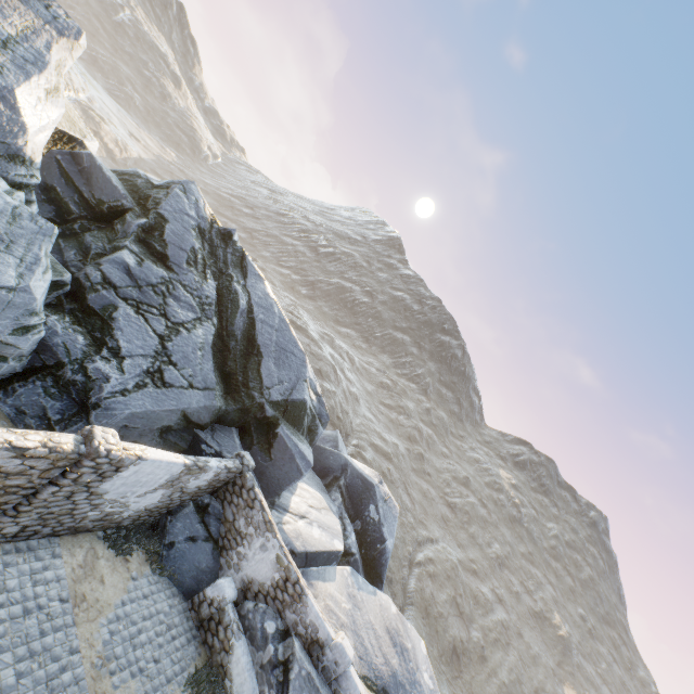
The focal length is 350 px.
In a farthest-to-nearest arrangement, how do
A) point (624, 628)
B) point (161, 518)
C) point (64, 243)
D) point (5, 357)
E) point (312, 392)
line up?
point (624, 628)
point (312, 392)
point (64, 243)
point (161, 518)
point (5, 357)

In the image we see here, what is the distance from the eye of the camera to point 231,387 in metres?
14.6

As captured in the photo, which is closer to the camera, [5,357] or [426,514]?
[5,357]

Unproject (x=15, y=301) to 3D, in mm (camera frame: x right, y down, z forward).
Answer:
(-7682, -1044, 8047)

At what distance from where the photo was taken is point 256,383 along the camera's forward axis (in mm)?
14836

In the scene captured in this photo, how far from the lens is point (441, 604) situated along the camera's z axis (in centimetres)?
3366

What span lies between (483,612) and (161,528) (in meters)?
43.0

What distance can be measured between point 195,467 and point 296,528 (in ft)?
20.5

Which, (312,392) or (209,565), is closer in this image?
(209,565)

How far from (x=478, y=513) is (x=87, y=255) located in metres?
63.8

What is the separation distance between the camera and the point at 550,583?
6281 cm

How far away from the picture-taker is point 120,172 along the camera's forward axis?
1783cm

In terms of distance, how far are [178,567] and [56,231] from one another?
419 inches

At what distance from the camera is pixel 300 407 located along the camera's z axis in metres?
17.0

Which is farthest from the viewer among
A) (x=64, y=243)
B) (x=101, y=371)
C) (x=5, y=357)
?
(x=64, y=243)

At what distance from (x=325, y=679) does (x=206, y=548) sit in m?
5.12

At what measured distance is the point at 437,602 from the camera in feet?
110

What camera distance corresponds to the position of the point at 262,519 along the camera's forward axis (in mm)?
11586

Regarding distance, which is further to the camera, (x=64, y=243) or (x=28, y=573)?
(x=64, y=243)

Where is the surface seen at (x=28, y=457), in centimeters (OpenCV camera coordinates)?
(-530, 183, 578)

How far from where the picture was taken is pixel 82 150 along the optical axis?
15.2m

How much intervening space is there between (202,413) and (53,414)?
4061 millimetres

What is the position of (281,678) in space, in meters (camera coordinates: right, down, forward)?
(-1.80, 9.11, 9.54)
